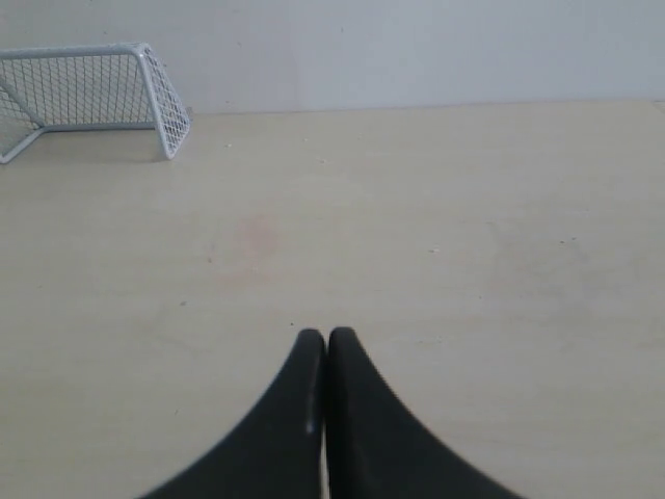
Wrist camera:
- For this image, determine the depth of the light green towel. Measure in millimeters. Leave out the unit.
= not in view
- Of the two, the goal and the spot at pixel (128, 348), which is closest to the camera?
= spot at pixel (128, 348)
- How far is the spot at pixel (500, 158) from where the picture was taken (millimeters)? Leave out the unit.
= 548
